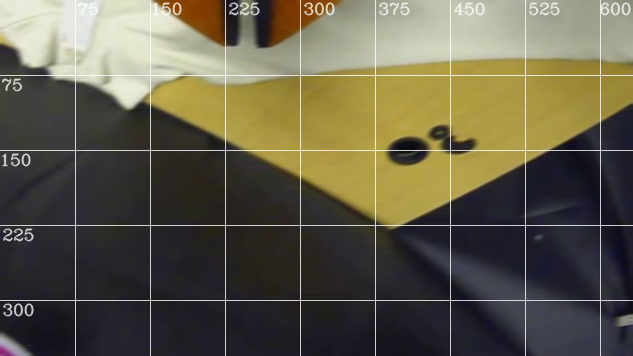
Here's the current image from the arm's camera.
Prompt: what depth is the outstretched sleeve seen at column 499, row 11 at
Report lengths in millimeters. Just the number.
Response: 295

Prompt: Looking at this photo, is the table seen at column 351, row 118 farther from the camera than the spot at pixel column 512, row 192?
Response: Nope.

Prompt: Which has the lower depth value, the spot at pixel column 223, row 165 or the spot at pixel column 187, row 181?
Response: spot at pixel column 187, row 181

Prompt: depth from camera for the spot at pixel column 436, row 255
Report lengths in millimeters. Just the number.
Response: 553

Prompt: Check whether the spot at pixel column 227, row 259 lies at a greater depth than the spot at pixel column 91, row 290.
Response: Yep.

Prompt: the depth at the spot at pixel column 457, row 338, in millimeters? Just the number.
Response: 356

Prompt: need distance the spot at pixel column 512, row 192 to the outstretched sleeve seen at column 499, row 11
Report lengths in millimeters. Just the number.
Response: 523

